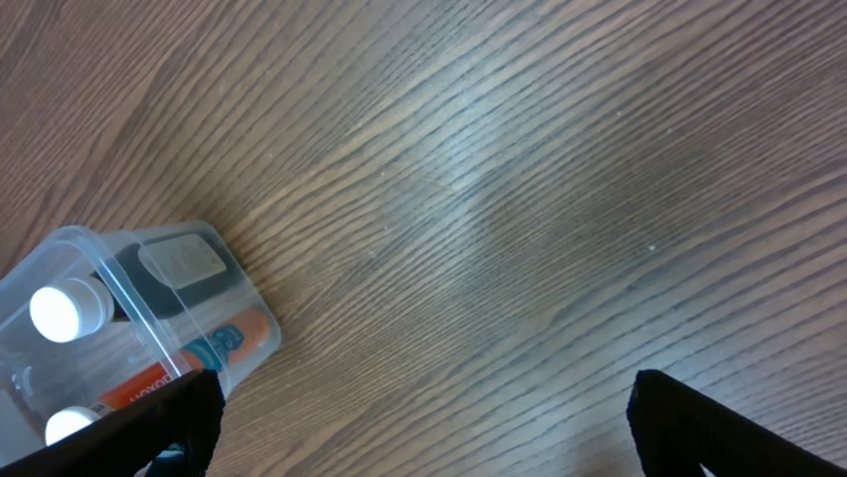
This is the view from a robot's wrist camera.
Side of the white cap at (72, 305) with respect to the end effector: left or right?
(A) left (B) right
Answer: A
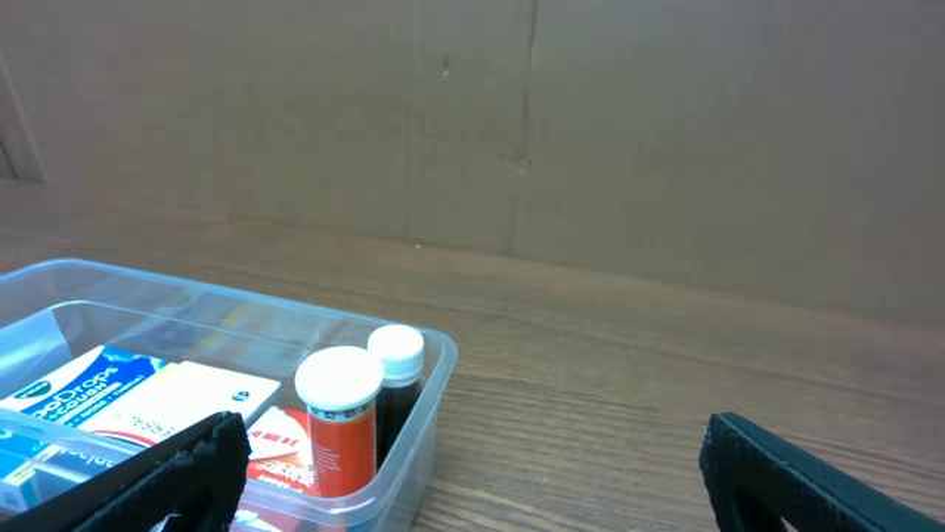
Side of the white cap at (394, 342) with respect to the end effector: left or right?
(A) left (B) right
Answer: A
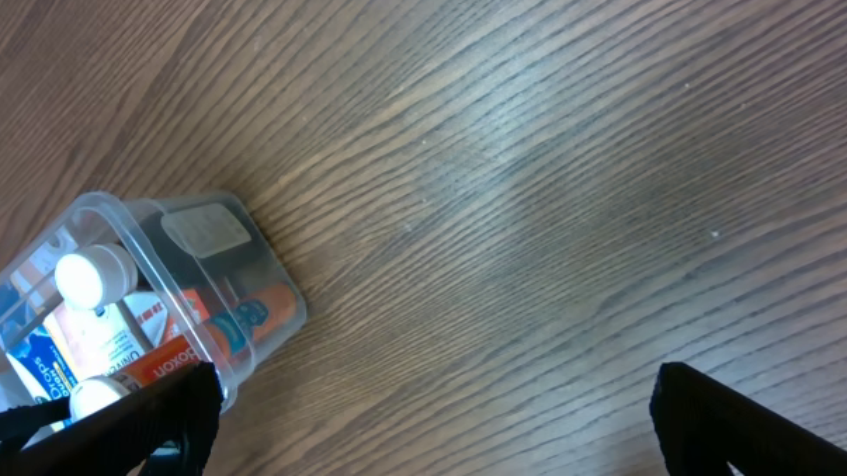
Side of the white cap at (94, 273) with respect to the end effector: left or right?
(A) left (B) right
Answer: A
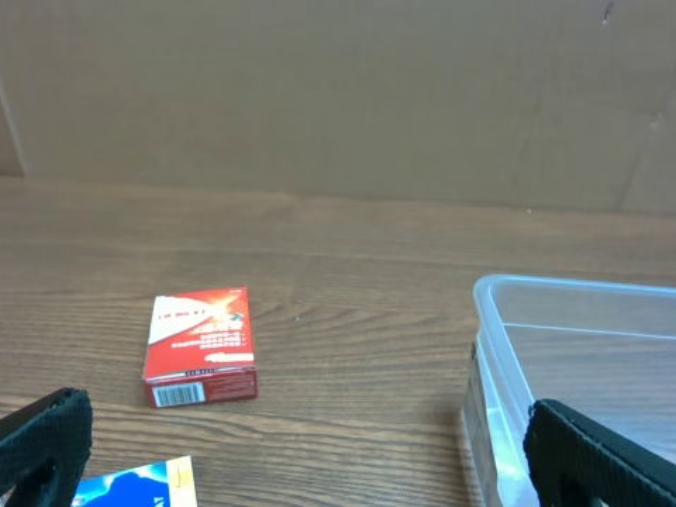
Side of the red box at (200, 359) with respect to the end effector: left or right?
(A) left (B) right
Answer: A
